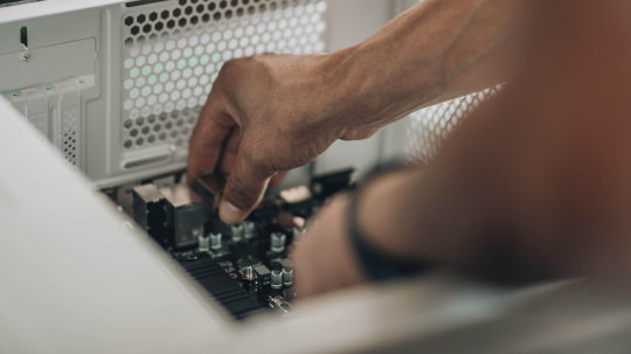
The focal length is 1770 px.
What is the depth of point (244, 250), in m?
1.528
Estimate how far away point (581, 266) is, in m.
1.005
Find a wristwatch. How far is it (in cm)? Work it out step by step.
Location: (373, 252)
Edges: (349, 193), (396, 277)
Span in pixels = √((396 − 349)² + (277 − 193)²) = 96 px
True span ≈ 5.8 cm
Depth = focal length × true span ÷ span in pixels = 1770 × 5.8 ÷ 96 = 106.9 cm
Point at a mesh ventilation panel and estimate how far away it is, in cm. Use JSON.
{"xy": [203, 47], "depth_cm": 152.4}
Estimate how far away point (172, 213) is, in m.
1.496
